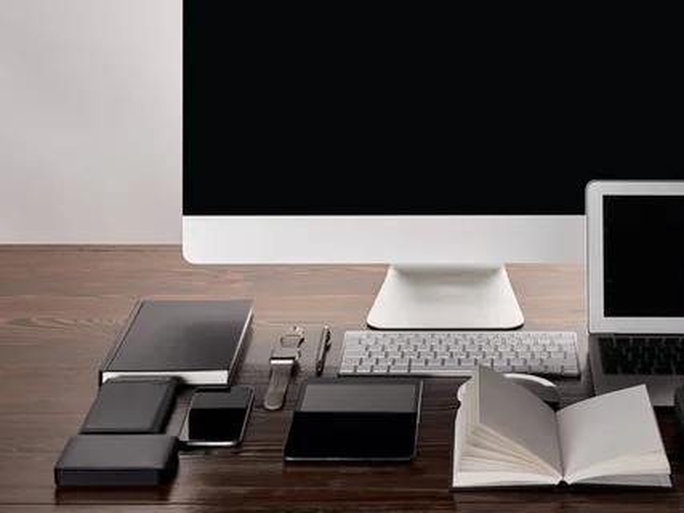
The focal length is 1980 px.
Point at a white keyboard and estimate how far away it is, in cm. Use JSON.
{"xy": [460, 353], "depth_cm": 237.2}
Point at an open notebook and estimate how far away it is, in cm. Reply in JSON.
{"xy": [555, 440], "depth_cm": 212.3}
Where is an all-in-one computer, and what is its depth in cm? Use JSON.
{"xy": [433, 88], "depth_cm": 245.6}
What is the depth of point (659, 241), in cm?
236.8
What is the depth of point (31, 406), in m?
2.247
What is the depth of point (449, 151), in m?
2.463
